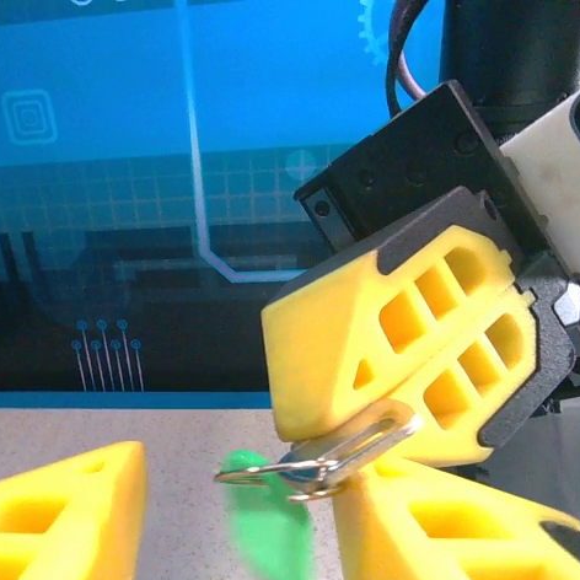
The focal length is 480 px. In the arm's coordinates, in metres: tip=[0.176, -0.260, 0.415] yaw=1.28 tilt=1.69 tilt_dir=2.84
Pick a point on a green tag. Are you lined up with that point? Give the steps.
Green tag: at (269, 527)
Going straight down, the gripper lands at: (236, 469)
Error right in the picture ≈ 0.006 m
Error up in the picture ≈ -0.012 m
Picture right, in the arm's axes = (cos(yaw), sin(yaw)) = (cos(1.28), sin(1.28)) = (0.287, 0.958)
Picture up, in the arm's axes = (-sin(yaw), cos(yaw)) = (-0.958, 0.287)
Move = error right · picture right + error up · picture up = 0.006 · (0.287, 0.958) + (-0.012) · (-0.958, 0.287) = (0.013, 0.002) m
New position = tip + move = (0.176, -0.260) + (0.013, 0.002) = (0.189, -0.258) m
Length of the move = √(0.013² + 0.002²) = 0.013 m
Lined up (within 0.02 m)? 0.013 < 0.02, so yes
